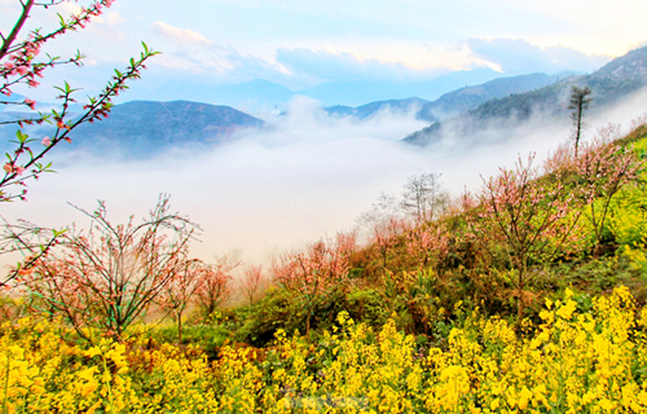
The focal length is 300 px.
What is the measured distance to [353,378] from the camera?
9.69 feet

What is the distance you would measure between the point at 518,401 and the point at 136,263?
5.80 m

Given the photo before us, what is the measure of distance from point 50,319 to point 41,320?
105 cm

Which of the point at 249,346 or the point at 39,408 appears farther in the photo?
the point at 249,346

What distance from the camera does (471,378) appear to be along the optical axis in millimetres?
3520

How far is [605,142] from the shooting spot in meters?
26.3

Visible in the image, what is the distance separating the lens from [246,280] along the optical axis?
56.5ft

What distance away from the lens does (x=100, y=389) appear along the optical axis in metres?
3.99

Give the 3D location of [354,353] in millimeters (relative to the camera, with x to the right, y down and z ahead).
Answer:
(397, 1893, 3820)

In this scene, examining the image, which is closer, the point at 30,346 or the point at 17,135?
the point at 17,135

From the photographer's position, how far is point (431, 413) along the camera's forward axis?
3.37 meters

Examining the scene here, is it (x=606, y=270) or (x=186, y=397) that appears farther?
(x=606, y=270)

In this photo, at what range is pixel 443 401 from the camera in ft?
6.45

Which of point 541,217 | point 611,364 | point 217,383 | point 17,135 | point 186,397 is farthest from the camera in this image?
point 541,217

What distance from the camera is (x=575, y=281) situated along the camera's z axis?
21.8ft

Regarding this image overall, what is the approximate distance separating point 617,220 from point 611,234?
78 centimetres

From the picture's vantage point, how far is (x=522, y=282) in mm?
5621

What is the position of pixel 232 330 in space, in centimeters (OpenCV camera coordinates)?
(-321, 436, 1046)

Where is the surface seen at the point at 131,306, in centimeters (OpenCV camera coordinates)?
(-332, 171, 512)

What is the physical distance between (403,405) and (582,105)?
132 ft

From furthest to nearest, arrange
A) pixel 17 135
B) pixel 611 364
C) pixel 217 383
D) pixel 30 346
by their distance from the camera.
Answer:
pixel 30 346 > pixel 217 383 > pixel 611 364 > pixel 17 135

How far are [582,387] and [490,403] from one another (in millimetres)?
922

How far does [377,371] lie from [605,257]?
297 inches
